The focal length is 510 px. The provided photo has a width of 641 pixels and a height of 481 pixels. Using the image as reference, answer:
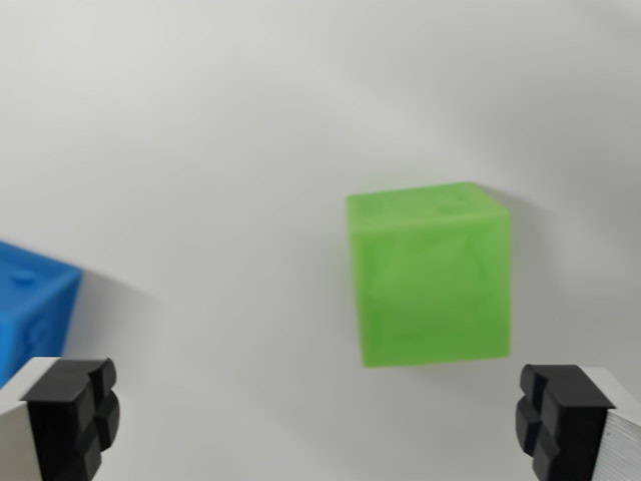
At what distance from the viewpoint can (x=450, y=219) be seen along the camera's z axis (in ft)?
0.57

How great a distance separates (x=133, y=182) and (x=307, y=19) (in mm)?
100

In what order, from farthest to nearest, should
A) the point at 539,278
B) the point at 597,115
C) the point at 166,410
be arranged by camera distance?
the point at 166,410 > the point at 539,278 > the point at 597,115

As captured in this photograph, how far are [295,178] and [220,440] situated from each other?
13.9 centimetres

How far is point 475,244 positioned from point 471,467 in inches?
5.74

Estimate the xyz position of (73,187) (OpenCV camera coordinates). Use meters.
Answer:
(-0.110, -0.024, 0.222)

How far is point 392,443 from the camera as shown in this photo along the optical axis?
258 millimetres

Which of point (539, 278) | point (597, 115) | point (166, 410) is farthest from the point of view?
point (166, 410)

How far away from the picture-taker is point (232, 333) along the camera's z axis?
0.24 meters

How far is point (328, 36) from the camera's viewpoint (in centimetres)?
20.4

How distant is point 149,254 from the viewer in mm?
230

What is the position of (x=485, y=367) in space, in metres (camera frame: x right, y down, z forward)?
(0.076, 0.060, 0.245)

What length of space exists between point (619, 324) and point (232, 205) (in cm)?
18.7

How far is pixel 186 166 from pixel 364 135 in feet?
0.25

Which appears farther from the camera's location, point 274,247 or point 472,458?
point 472,458

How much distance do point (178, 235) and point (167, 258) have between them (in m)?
0.01

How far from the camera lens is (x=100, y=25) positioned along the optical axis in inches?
8.00

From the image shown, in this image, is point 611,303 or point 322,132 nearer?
point 322,132

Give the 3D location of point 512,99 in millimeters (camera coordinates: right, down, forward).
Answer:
(76, -59, 210)

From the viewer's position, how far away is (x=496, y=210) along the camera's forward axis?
6.87 inches

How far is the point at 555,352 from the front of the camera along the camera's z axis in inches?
9.55

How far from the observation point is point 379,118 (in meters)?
0.21

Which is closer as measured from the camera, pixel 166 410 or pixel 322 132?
pixel 322 132
